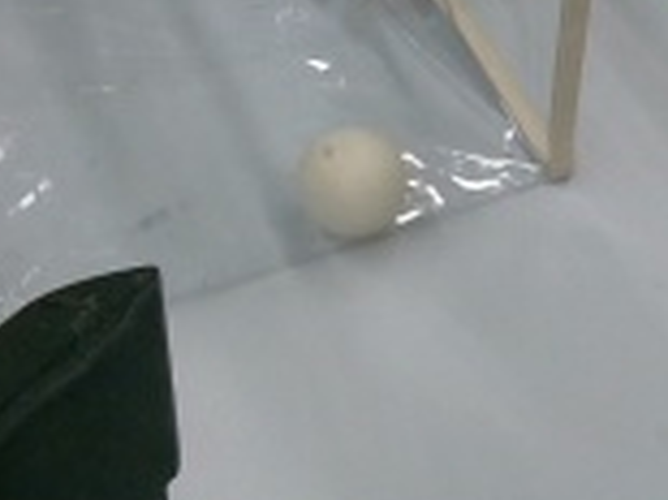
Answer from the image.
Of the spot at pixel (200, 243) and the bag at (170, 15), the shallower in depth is the spot at pixel (200, 243).
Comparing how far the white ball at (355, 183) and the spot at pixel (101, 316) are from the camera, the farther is the white ball at (355, 183).
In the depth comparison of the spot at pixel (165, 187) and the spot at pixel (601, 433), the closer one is the spot at pixel (601, 433).
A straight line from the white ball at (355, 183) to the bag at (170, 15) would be 140 mm long.
